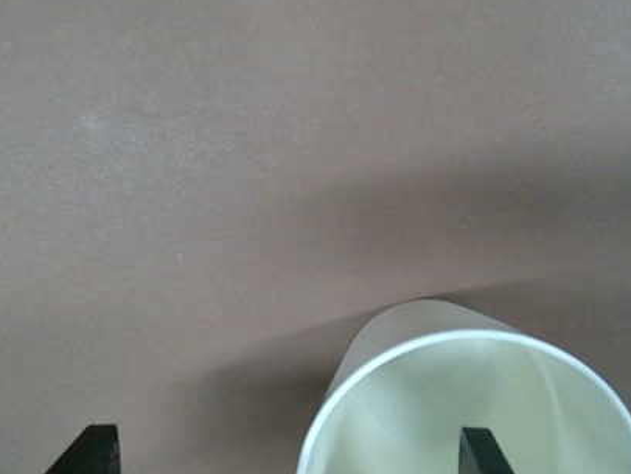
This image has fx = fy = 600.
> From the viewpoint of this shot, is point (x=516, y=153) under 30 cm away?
Yes
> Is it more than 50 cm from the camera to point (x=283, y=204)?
No
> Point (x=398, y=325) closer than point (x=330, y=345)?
Yes
